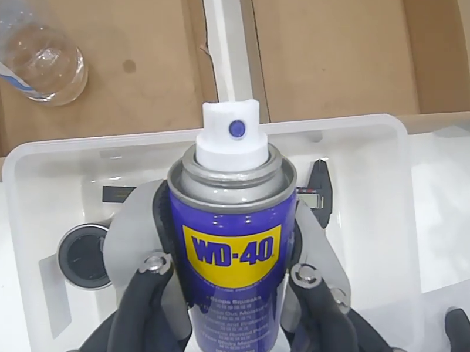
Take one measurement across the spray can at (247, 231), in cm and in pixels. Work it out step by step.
Physical size ≈ 4.2 cm
Edge pixels: (177, 237), (293, 228)
Size in the image = sqrt((293 - 177)^2 + (237 - 228)^2) = 116 px
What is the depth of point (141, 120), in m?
0.281
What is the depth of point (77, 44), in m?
0.271
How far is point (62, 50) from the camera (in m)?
0.215
